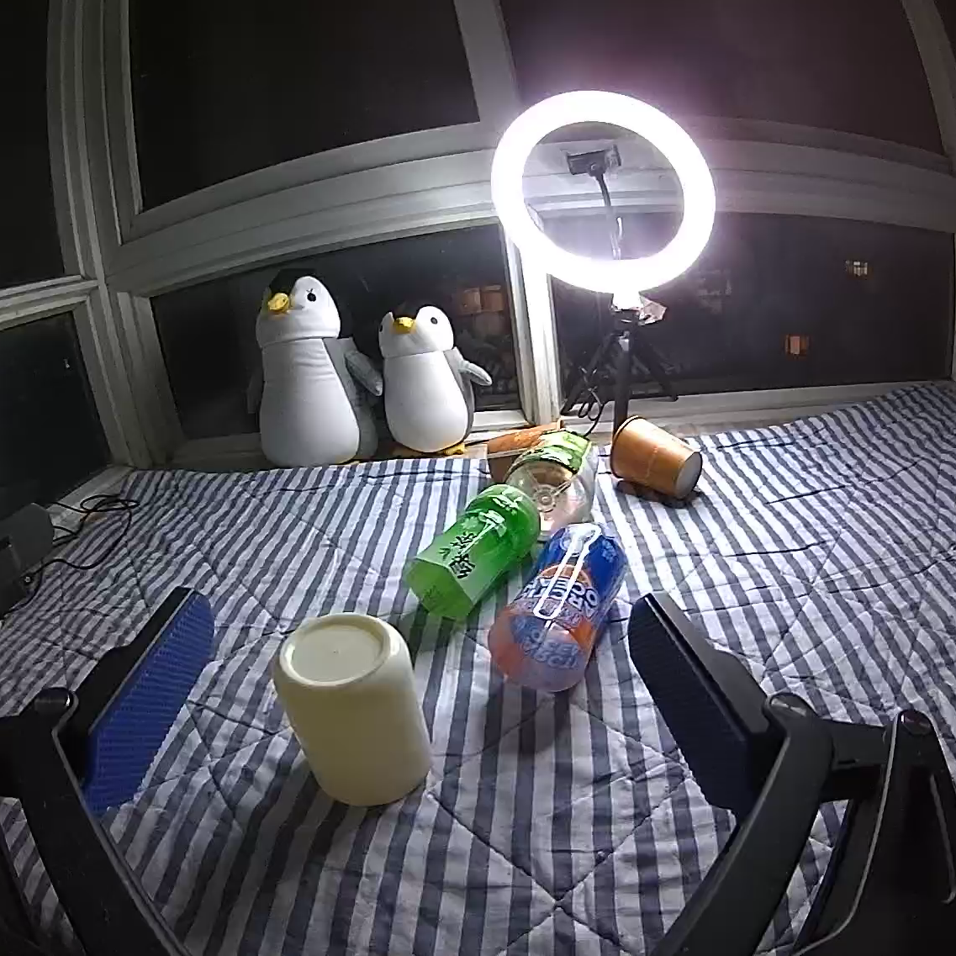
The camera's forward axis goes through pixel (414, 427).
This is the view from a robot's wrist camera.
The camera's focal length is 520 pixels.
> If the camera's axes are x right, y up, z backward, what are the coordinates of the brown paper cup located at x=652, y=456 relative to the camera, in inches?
9.5, -0.5, -19.6
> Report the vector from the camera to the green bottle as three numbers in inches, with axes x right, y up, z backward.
1.5, -3.3, -15.3
